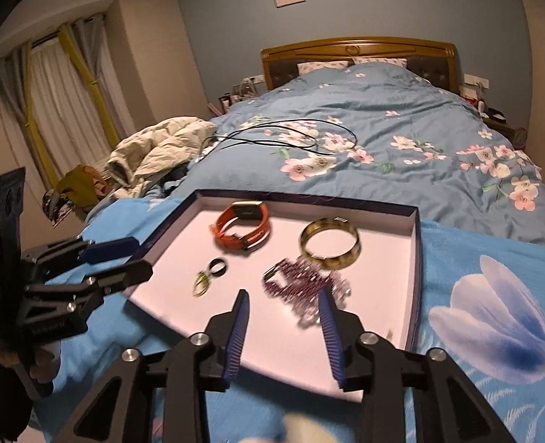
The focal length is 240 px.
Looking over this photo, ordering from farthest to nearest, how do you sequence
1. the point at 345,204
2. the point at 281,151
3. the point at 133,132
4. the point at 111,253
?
the point at 133,132 > the point at 281,151 > the point at 345,204 > the point at 111,253

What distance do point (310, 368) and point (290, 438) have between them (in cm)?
5.7

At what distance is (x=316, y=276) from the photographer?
0.666 feet

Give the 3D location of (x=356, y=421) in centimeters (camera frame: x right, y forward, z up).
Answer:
(5.5, 10.6, -13.1)

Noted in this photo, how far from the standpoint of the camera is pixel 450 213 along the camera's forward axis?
1.131 feet

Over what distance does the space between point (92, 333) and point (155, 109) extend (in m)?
2.536

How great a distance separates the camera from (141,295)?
0.792 feet

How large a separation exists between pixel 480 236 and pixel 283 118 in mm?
770

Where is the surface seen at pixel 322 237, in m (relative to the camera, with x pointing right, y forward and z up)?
(0.053, 0.246, -0.017)

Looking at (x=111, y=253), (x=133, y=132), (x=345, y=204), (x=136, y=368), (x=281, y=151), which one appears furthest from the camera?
(x=133, y=132)

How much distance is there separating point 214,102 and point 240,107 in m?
1.486

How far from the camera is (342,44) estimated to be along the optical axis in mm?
1568

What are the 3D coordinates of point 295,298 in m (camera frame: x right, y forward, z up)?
(0.020, 0.196, -0.067)

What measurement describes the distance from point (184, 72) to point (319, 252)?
296.1 centimetres

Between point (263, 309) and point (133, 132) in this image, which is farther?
point (133, 132)

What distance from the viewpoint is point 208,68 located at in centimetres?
235.9

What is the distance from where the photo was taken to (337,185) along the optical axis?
0.492m

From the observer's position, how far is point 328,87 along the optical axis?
1.193m

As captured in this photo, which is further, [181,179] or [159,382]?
[181,179]

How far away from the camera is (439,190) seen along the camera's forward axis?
0.428 m

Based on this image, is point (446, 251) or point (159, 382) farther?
point (446, 251)

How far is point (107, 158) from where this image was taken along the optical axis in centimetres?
197.9

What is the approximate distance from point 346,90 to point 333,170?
0.882m
